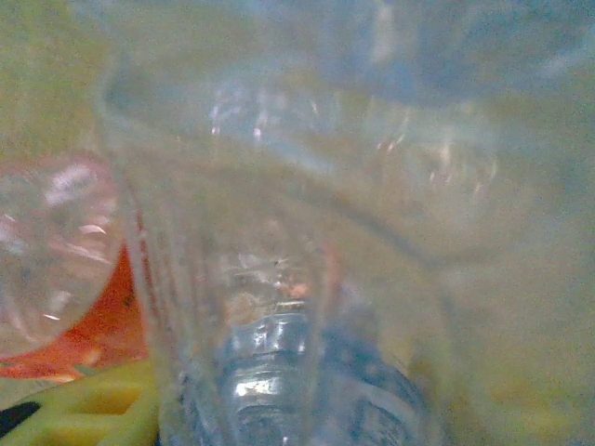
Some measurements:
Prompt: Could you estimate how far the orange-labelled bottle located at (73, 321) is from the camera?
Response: 79 millimetres

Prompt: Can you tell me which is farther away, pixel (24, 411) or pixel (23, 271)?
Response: pixel (23, 271)

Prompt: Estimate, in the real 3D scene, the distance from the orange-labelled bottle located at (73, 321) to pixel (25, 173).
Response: 40 millimetres

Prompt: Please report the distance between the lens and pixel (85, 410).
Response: 62 millimetres

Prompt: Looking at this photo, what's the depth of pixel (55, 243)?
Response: 82 millimetres

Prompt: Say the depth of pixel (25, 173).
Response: 89 millimetres

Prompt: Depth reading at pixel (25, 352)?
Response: 77 millimetres

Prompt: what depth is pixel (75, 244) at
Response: 82 millimetres

